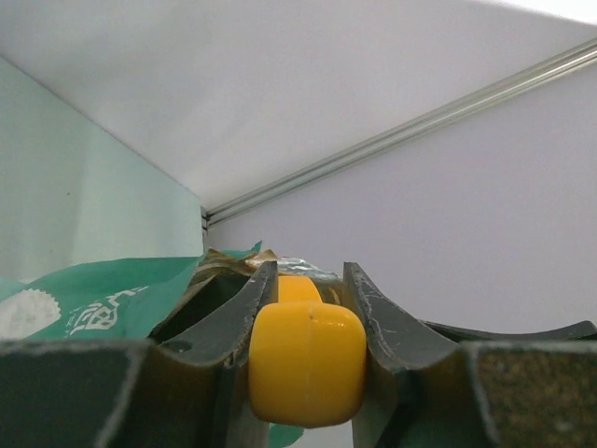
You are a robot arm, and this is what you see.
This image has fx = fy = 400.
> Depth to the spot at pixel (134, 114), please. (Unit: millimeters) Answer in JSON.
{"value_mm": 708}
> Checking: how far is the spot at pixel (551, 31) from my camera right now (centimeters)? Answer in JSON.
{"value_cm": 70.7}
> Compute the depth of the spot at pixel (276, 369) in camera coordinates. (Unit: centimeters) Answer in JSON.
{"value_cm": 7.7}
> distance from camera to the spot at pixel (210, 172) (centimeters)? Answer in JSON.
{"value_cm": 86.9}
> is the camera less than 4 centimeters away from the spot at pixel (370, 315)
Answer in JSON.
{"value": false}
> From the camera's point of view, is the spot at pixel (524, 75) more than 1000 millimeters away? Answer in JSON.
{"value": false}
